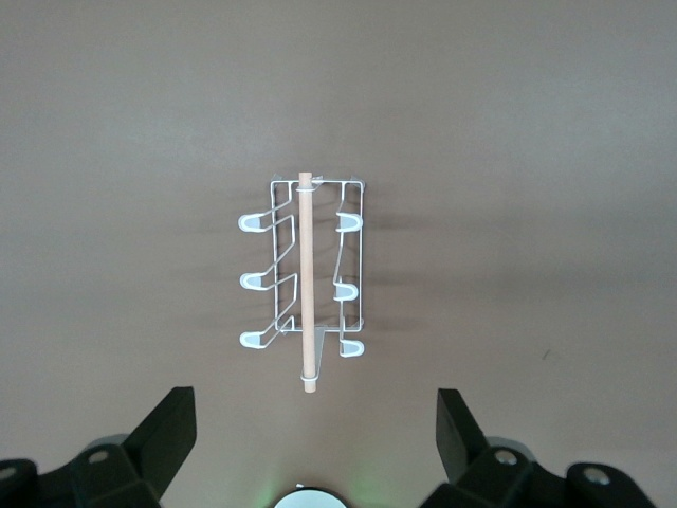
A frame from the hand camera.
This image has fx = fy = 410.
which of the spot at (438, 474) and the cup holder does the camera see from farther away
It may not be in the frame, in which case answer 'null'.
The spot at (438, 474)

